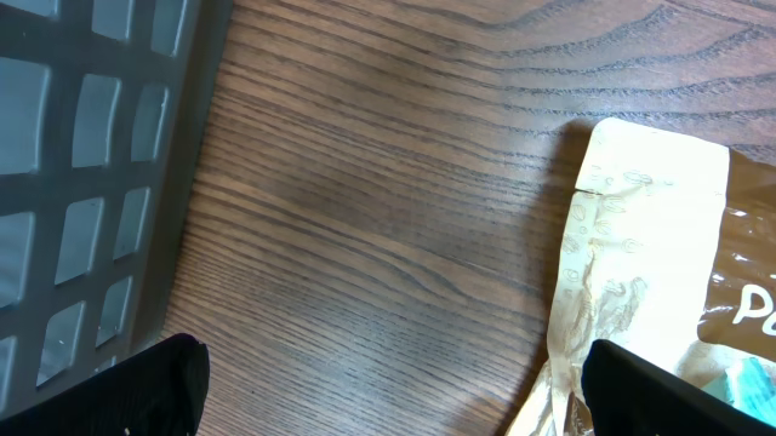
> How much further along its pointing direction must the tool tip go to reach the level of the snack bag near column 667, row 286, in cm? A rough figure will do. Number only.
3
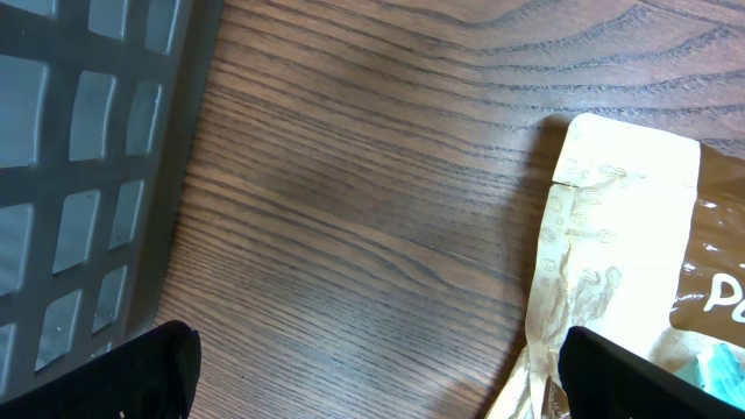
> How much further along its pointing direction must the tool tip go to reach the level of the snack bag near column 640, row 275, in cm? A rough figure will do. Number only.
3
